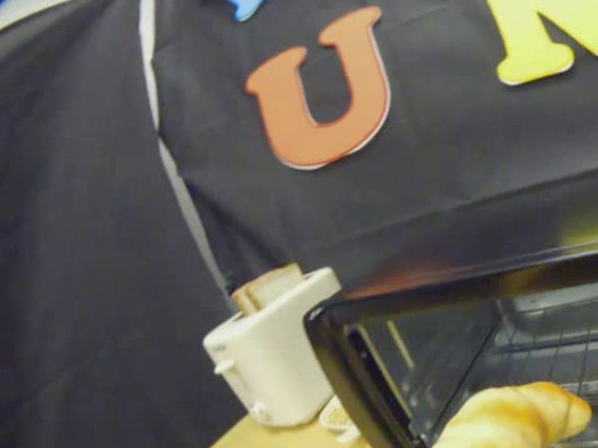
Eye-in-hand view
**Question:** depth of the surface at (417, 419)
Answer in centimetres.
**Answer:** Approximately 23.3 cm

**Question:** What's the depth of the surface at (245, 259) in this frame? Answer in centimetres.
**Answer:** Approximately 90.0 cm

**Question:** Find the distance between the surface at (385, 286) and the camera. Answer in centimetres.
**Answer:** Approximately 21.7 cm

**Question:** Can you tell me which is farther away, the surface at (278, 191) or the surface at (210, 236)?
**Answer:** The surface at (210, 236)

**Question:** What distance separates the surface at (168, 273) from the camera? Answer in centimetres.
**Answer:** Approximately 90.7 cm

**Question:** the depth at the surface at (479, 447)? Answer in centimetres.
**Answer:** Approximately 10.6 cm

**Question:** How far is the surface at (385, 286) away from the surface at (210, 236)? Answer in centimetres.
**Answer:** Approximately 77.5 cm

